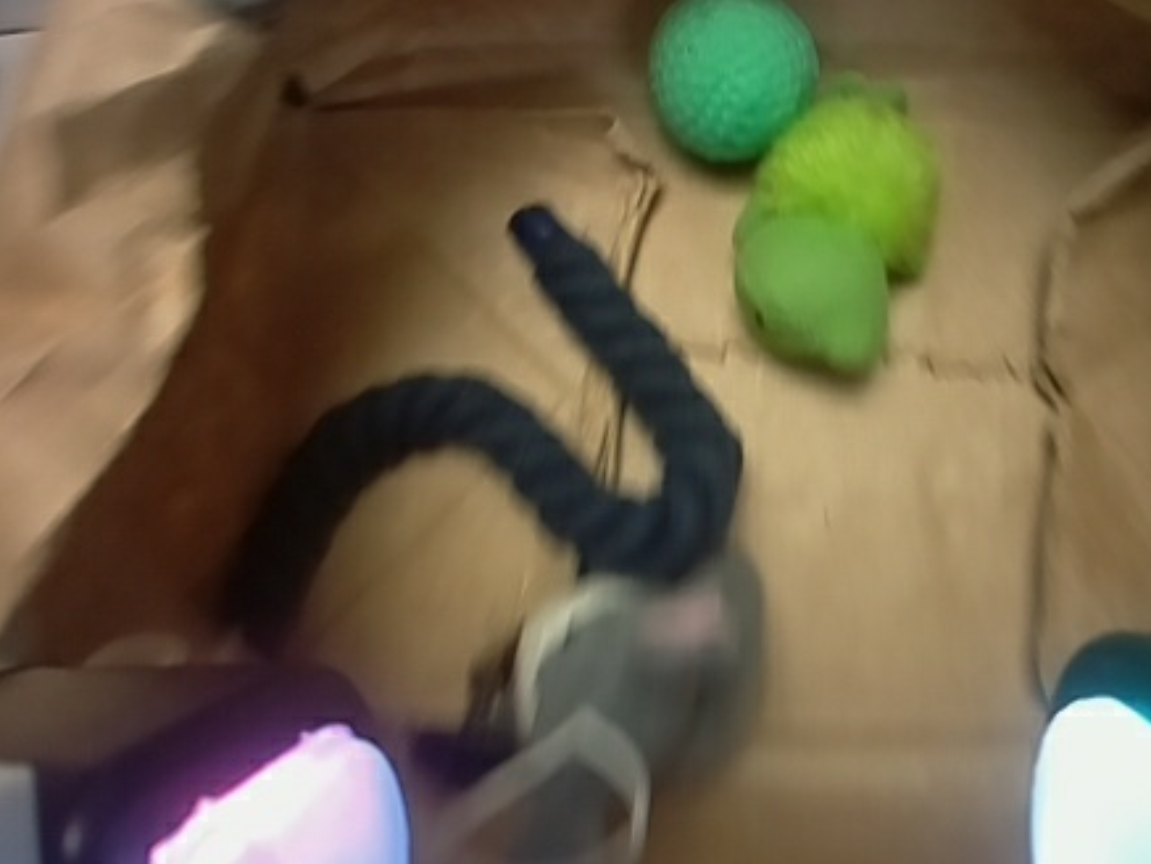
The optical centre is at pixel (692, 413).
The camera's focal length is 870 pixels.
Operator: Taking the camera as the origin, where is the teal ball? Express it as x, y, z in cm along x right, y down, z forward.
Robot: 1.0, -7.9, 20.0
